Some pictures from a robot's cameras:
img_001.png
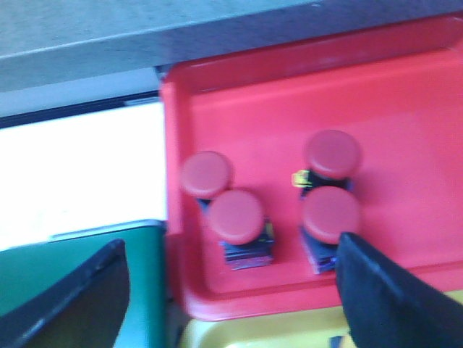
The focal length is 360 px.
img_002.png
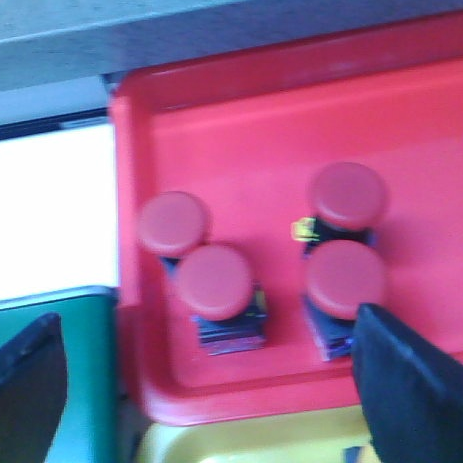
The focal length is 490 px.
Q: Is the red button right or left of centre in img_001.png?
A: Right.
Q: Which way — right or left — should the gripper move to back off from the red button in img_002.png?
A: Left.
